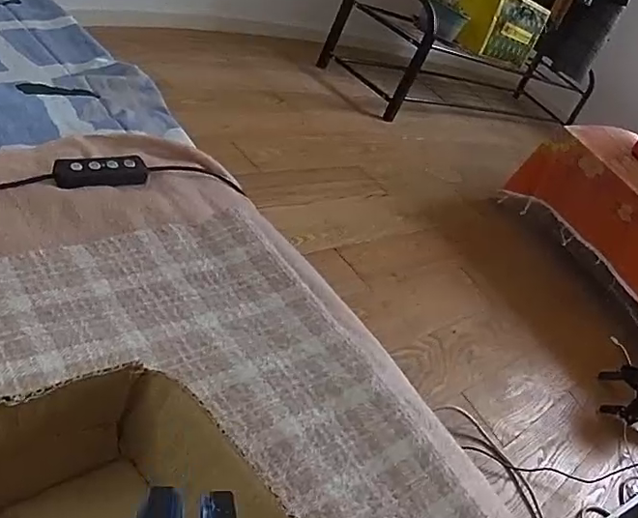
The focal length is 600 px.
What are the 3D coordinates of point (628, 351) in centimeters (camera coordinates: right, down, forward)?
(79.1, 19.3, 134.8)

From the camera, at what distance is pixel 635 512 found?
0.81 metres

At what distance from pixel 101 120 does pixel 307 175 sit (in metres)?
0.78

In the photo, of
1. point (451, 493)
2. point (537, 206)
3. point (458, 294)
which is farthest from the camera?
point (537, 206)

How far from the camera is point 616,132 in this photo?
1.69 m

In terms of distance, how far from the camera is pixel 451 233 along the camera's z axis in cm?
133.6

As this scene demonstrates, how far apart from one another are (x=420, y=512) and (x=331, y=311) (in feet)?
0.49

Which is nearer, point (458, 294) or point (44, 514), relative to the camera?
point (44, 514)

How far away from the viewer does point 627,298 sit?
4.628 feet

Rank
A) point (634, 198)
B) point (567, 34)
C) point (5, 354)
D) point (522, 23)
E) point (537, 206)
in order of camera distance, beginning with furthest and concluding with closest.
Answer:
point (567, 34)
point (522, 23)
point (537, 206)
point (634, 198)
point (5, 354)

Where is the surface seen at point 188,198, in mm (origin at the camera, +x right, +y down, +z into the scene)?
(-93, -45, 424)

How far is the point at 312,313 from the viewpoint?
0.37 m

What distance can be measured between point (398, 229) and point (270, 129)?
38.0 cm

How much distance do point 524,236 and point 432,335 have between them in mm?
657

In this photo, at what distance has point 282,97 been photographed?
154.5cm

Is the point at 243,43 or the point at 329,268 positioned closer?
the point at 329,268

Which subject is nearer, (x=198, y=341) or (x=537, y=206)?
(x=198, y=341)

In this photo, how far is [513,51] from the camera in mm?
2031

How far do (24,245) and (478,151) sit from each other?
1742 mm

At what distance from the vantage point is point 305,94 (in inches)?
64.11

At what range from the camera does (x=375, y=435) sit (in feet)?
1.05

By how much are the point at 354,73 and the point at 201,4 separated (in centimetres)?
50.1

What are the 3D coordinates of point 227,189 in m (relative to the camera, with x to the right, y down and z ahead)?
(-0.070, -0.055, 0.463)
